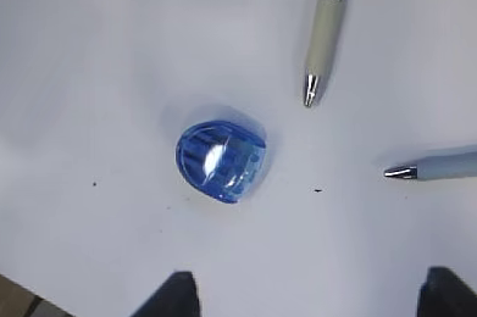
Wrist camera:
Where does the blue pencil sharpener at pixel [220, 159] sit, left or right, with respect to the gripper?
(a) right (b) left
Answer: b
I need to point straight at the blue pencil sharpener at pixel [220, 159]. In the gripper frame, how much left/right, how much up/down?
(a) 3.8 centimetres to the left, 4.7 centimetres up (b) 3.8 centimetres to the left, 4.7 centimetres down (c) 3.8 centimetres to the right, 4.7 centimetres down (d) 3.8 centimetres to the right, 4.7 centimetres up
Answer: b
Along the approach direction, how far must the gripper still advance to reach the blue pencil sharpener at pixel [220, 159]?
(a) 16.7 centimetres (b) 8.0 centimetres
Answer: a
